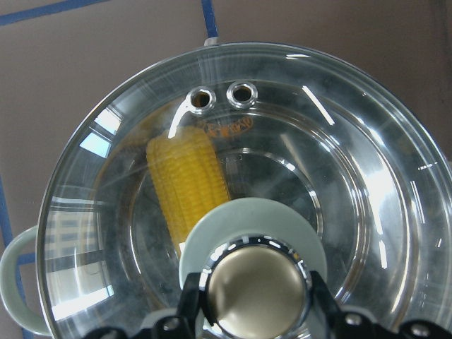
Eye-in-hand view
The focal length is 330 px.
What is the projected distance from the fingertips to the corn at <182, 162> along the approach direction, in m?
0.07

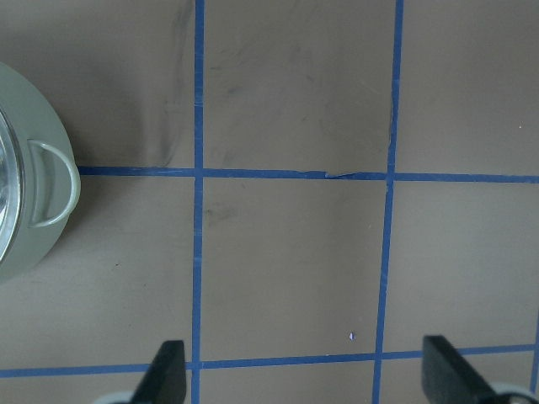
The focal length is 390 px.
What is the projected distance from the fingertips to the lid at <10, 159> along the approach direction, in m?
0.15

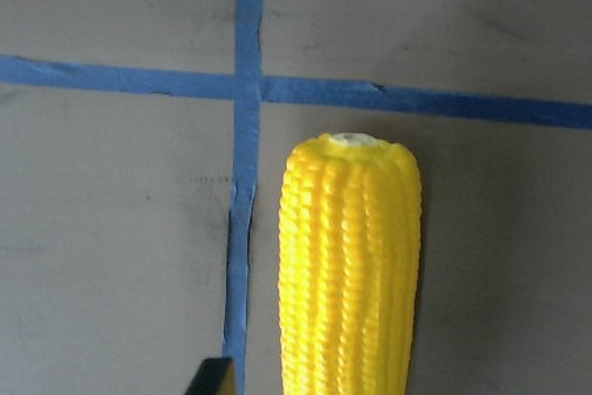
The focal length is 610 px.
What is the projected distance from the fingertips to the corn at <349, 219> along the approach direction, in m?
0.05

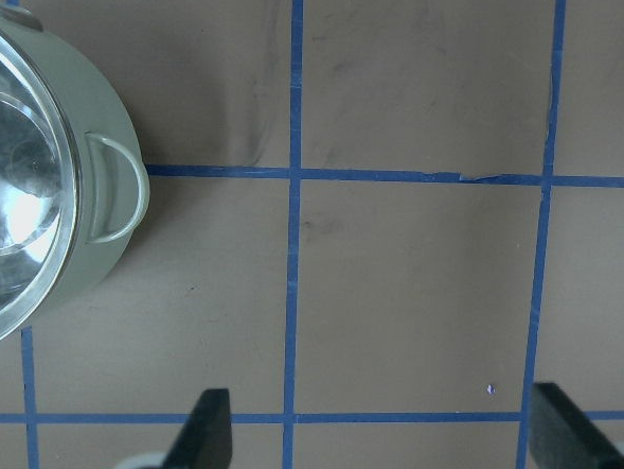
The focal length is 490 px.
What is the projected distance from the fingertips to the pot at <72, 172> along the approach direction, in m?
0.15

